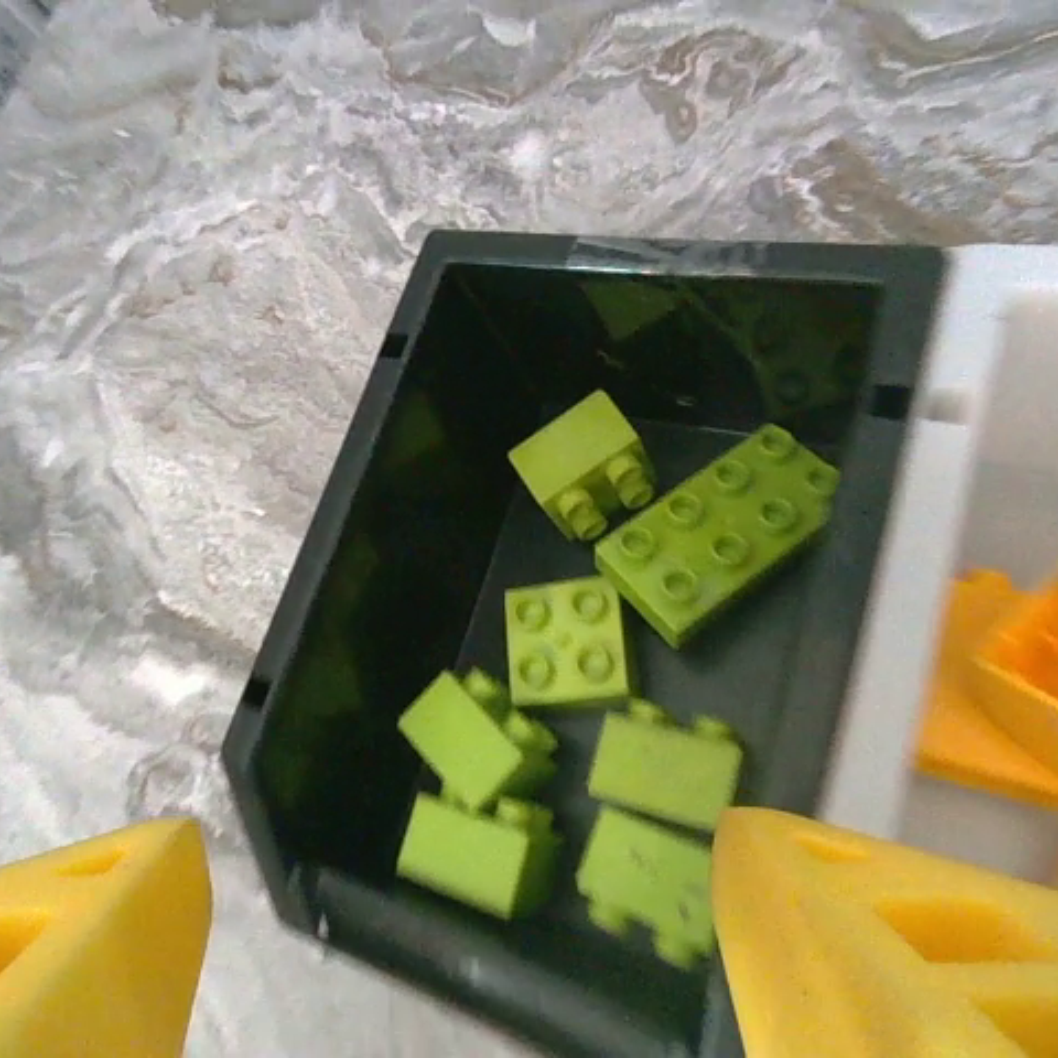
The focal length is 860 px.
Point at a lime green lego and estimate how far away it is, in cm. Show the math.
Pixel: (684, 556)
Opposite edges: (687, 481), (762, 576)
Span in the image = √((762 - 687)² + (576 - 481)²) = 121 px
Actual span ≈ 3.2 cm
Distance = focal length × actual span / span in the image = 860 × 3.2 / 121 = 22.7 cm
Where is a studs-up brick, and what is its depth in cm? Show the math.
Pixel: (567, 649)
Opposite edges: (564, 581), (573, 705)
Span in the image = √((573 - 564)² + (705 - 581)²) = 124 px
Actual span ≈ 3.3 cm
Distance = focal length × actual span / span in the image = 860 × 3.3 / 124 = 22.9 cm
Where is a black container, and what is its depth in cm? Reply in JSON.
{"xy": [715, 340], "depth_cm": 20.6}
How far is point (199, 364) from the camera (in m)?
0.359
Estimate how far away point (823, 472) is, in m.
0.223
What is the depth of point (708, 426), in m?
0.252
